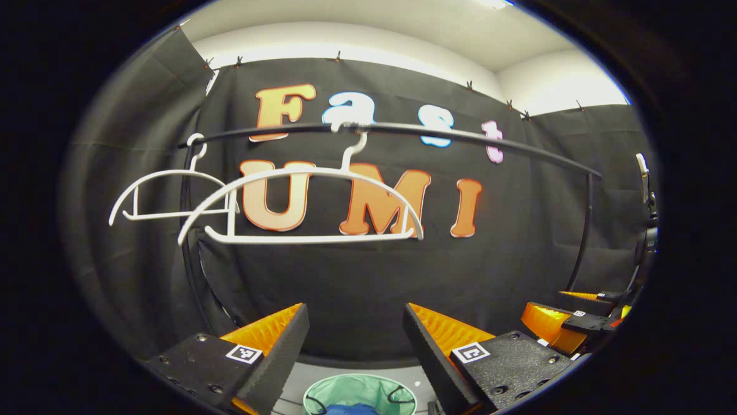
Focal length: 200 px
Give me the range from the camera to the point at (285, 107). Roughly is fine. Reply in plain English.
Roughly 68 centimeters.
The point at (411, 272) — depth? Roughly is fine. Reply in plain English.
About 78 centimeters from the camera.
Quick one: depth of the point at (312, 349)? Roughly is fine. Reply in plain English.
Looks like 79 centimeters.
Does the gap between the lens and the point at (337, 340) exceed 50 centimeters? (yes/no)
yes
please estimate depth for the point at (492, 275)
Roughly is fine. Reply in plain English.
I'd estimate 76 centimeters.
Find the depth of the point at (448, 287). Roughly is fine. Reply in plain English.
Approximately 78 centimeters.
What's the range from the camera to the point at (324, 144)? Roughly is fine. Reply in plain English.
It's roughly 73 centimeters from the lens.
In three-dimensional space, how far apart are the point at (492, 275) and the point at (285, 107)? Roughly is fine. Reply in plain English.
124 centimeters
